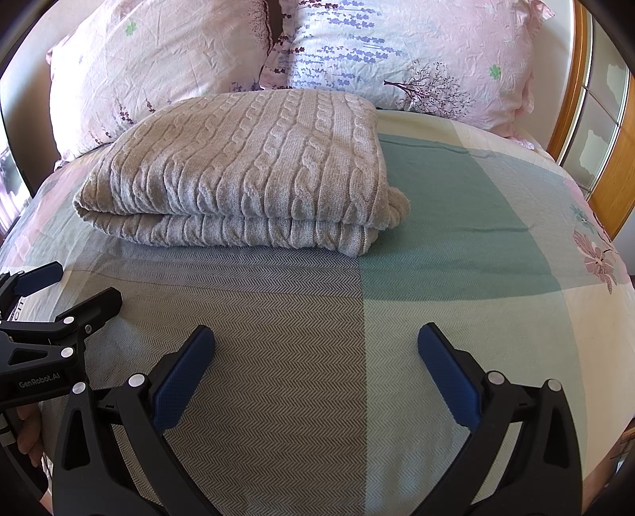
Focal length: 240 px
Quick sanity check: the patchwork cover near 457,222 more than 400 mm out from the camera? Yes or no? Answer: no
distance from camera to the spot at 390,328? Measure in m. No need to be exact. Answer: 0.11 m
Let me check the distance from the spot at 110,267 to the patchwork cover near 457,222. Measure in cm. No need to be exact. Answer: 26 cm
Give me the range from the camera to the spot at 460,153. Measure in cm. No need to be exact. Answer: 24 cm
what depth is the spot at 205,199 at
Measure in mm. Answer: 118 mm
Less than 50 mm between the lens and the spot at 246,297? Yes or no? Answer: no
